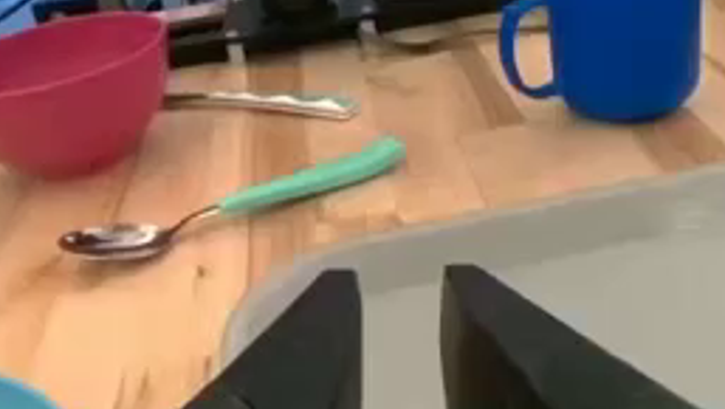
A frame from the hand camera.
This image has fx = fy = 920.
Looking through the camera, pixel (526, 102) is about 57.9 cm away.
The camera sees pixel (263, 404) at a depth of 7.1 cm.
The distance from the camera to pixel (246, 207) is 49.8 cm.
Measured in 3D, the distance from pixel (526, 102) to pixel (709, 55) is 12.8 cm.
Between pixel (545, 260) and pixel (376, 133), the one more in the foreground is pixel (545, 260).
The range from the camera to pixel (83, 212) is 53.6 cm.
